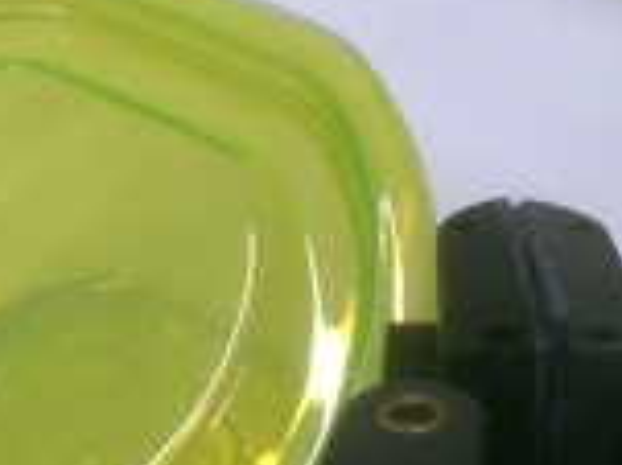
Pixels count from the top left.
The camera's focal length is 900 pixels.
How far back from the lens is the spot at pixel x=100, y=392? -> 6 in.
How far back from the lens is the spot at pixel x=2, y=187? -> 7 in.
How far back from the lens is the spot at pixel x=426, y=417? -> 3 in.
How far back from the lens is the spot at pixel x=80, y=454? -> 6 in.
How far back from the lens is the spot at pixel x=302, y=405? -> 6 in.
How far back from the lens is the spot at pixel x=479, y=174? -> 7 in.
